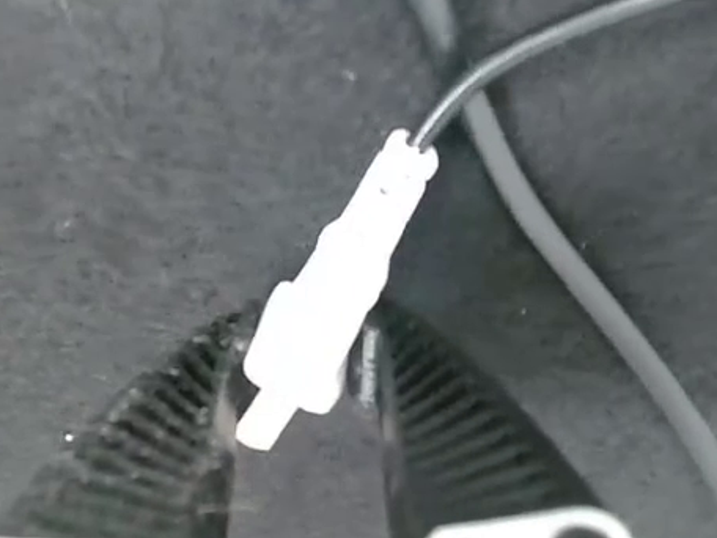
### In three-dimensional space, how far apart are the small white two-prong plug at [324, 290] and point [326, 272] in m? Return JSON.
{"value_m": 0.003}

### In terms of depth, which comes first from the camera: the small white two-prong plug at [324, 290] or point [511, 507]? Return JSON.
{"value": "point [511, 507]"}

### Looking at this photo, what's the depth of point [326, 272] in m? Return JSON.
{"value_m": 0.106}

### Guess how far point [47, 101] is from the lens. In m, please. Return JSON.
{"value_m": 0.102}

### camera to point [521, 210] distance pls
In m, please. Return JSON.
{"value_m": 0.109}

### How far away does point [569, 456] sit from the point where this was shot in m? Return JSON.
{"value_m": 0.140}

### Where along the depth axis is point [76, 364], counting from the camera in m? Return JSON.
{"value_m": 0.131}

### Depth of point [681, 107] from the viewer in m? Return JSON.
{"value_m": 0.100}

